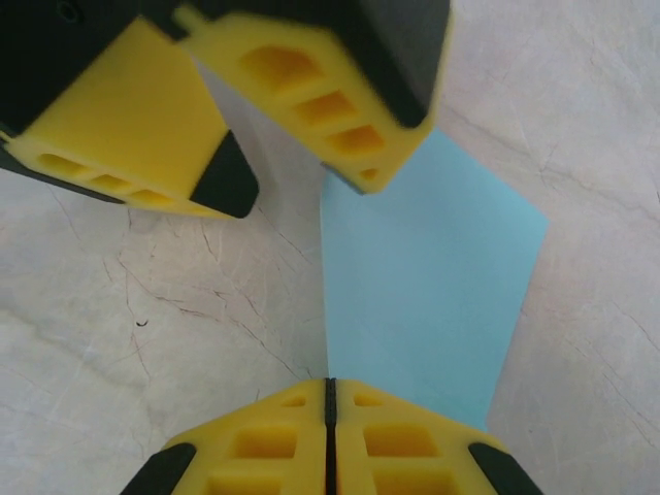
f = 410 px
Point (593, 364) and point (604, 39): which is further from the camera? Answer: Point (604, 39)
Estimate the true distance between point (35, 340) and point (604, 39). A rough figure will do. Answer: About 33 cm
Is it the case that point (35, 340) is closer to the camera than point (208, 446)? (Y/N) Answer: N
Okay, how far behind point (477, 433) does point (300, 300) sit? A rough figure will do. Answer: About 8 cm
Please report the distance between the lens and point (252, 231). A rough figure will do. Answer: About 15 cm
